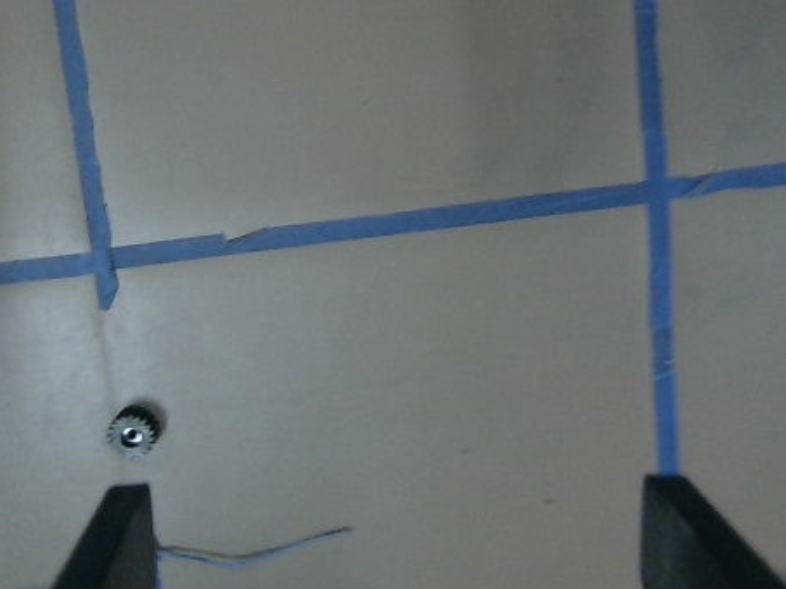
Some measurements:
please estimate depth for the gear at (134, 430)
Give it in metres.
roughly 0.367 m
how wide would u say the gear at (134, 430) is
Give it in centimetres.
roughly 2.5 cm
